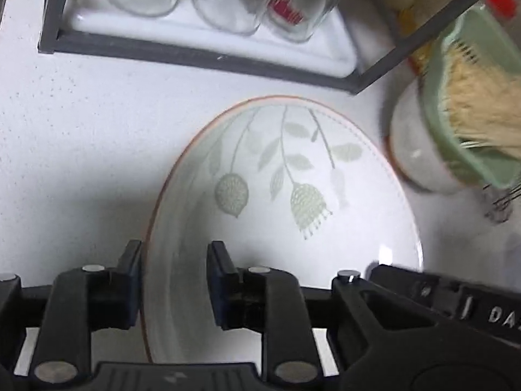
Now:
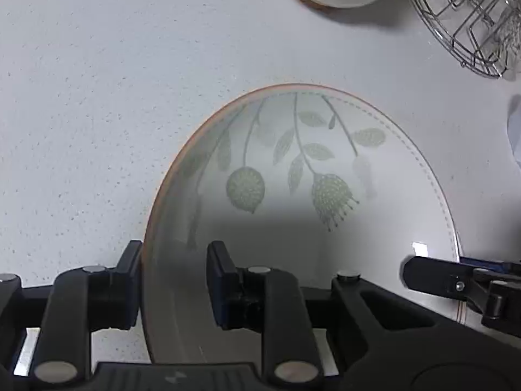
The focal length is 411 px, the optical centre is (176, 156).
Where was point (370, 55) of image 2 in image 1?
[435, 224]
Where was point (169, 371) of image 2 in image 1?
on the gripper
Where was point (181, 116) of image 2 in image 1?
hidden
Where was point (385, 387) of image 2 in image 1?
on the gripper
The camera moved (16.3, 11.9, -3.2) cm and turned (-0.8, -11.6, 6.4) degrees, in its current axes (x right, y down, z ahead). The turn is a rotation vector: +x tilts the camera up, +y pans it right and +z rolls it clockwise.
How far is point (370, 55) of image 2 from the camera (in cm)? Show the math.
In image 1: (435, 224)
Lens distortion: too large to triangulate
Depth by eye ≈ 32.2 cm
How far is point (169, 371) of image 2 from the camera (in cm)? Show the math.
In image 1: it moves with the camera, so can't triangulate
Depth by eye ≈ 6.1 cm
